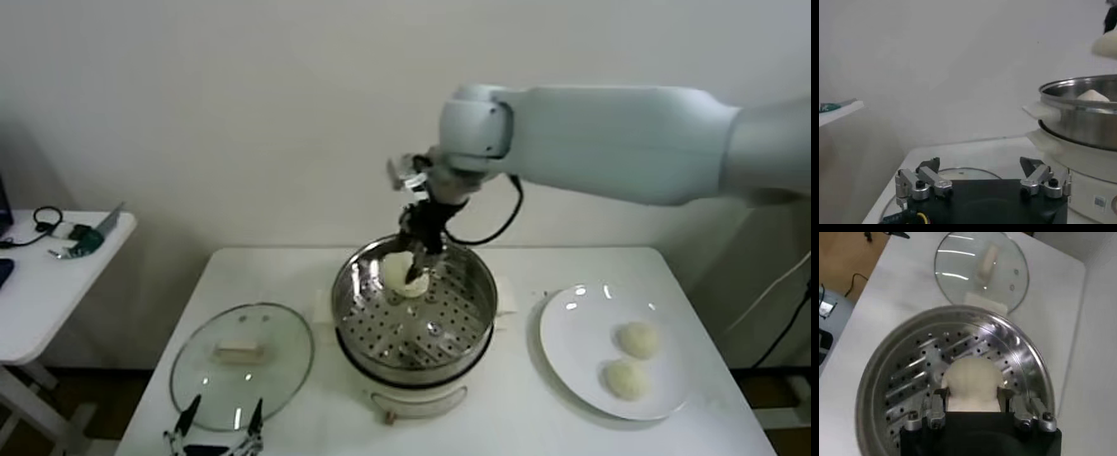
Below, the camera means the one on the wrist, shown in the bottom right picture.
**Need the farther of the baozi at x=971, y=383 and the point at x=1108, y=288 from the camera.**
The point at x=1108, y=288 lies farther out.

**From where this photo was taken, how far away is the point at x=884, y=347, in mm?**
Somewhere near 283 mm.

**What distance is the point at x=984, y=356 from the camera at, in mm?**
Around 383 mm.

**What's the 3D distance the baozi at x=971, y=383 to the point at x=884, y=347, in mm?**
Roughly 136 mm.

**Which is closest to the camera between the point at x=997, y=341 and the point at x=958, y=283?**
It looks like the point at x=997, y=341 is nearer.

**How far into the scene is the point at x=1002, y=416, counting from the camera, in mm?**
Its depth is about 156 mm.

